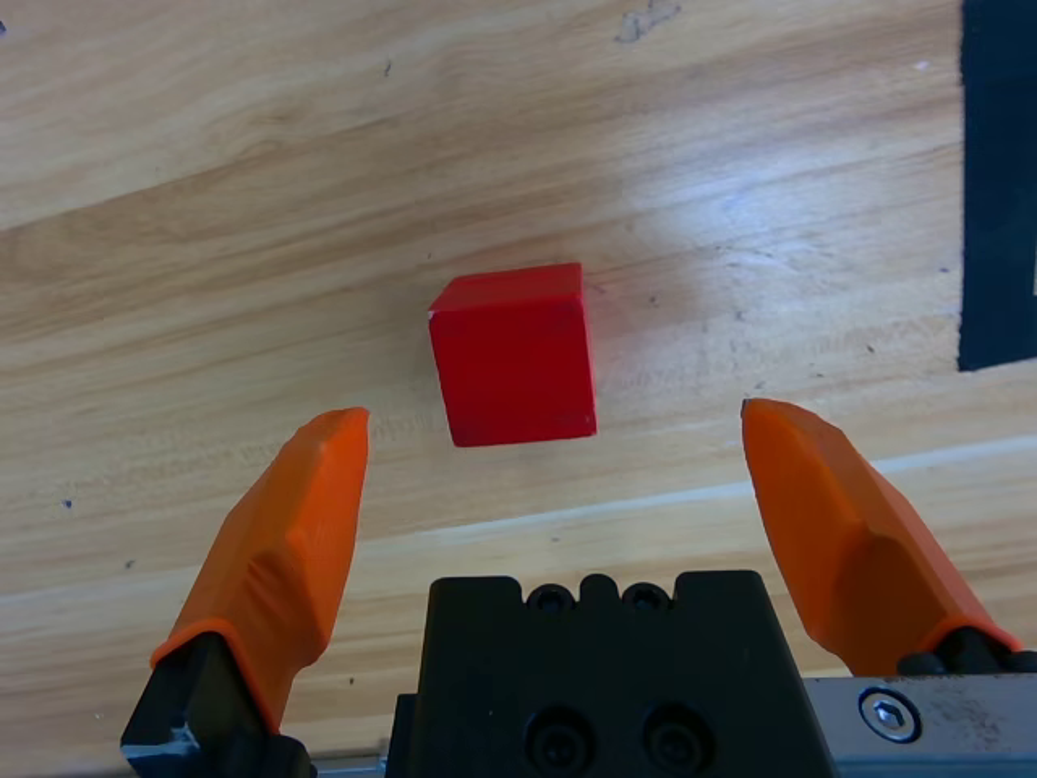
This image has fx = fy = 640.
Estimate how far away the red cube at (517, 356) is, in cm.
16.6
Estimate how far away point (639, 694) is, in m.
0.066
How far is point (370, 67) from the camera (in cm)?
17.8
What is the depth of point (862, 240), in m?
0.183
